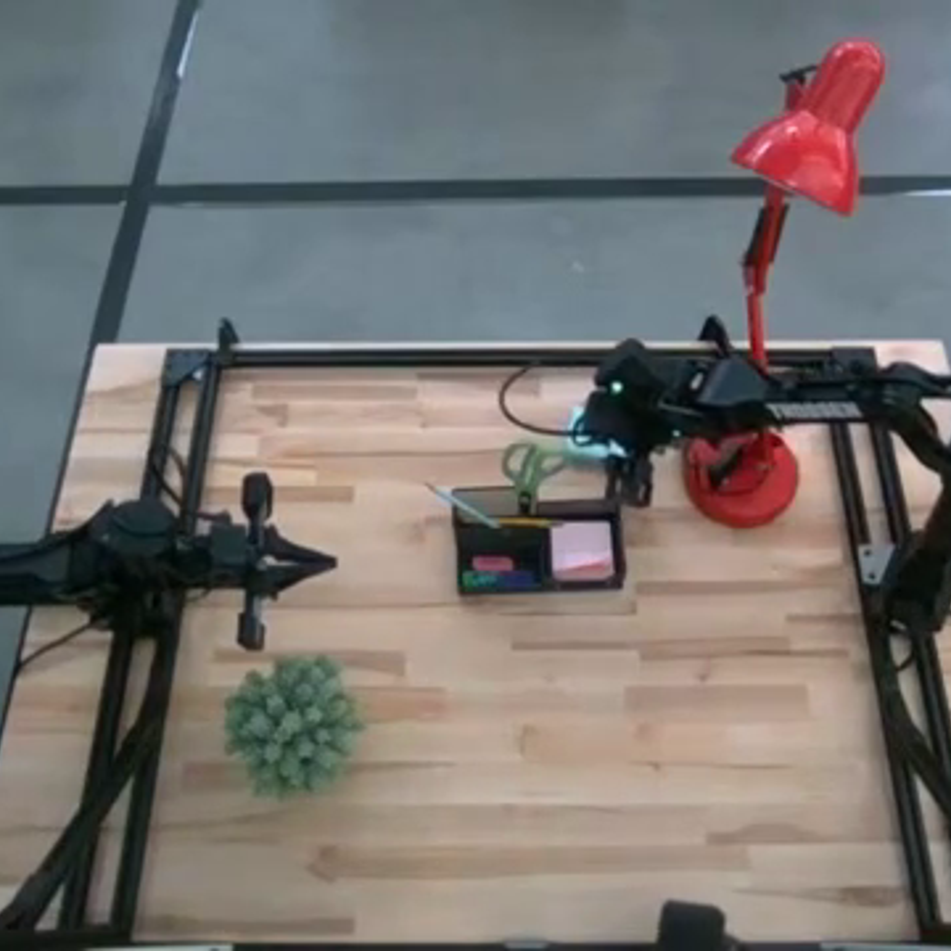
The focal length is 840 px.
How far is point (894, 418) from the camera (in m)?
0.715
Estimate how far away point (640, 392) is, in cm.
89.6
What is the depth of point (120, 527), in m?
0.796
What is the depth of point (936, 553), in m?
0.853
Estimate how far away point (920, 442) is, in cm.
71.0
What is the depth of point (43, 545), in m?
0.856
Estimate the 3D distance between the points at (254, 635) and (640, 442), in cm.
47.7
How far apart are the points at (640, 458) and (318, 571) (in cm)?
39.9
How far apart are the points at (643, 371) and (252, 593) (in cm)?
47.0
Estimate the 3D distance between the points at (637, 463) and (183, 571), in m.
0.523
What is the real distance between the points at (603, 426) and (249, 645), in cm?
45.3
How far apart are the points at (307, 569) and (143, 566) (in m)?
0.164
